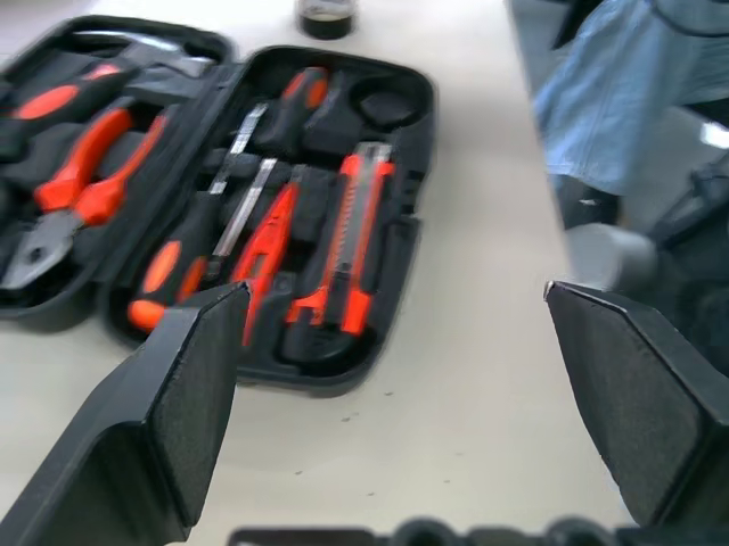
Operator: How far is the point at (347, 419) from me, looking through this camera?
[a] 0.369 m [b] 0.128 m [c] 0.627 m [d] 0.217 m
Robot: d
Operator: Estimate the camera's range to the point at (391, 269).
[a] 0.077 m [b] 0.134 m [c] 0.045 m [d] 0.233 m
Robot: d
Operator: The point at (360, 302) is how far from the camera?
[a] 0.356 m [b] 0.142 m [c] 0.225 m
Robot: c
